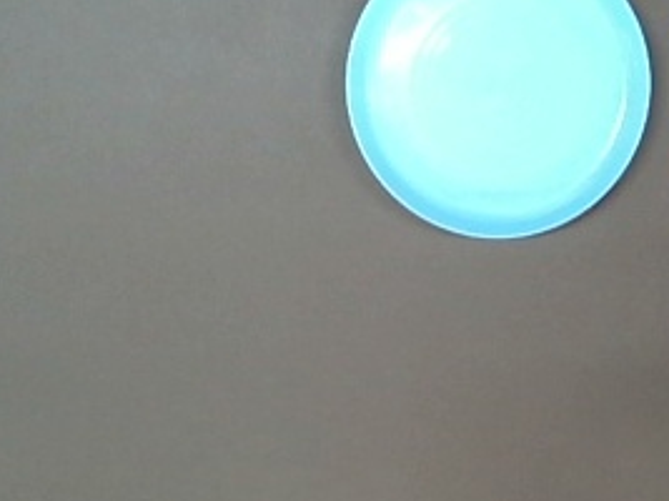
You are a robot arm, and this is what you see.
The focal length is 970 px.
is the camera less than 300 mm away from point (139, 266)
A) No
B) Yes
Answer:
A) No
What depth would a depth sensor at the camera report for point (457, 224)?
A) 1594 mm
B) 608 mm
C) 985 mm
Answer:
B) 608 mm
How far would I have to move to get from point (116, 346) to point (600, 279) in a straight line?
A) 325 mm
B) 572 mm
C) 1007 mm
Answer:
A) 325 mm
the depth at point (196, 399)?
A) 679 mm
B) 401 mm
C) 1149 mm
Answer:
A) 679 mm
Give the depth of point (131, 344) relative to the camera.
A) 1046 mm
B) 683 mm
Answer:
B) 683 mm
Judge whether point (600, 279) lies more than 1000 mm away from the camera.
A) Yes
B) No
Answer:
B) No
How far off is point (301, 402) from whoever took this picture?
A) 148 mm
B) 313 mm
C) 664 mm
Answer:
C) 664 mm
